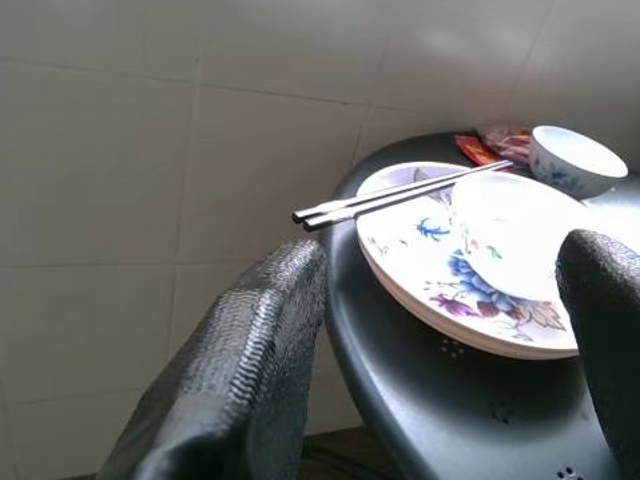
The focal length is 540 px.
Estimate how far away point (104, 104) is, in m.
0.51
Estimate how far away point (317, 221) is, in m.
0.35
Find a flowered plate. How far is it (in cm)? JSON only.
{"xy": [409, 240], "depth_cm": 43.3}
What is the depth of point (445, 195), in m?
0.47
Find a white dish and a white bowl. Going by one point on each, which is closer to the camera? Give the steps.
White dish: at (512, 219), depth ≈ 46.3 cm
White bowl: at (569, 162), depth ≈ 54.5 cm
Depths: 46.3 < 54.5
Closer: white dish
